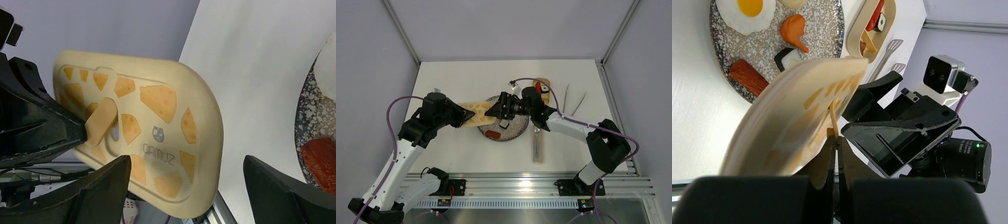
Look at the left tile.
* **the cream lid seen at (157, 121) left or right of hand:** left
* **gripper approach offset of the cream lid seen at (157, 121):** 1.2 centimeters
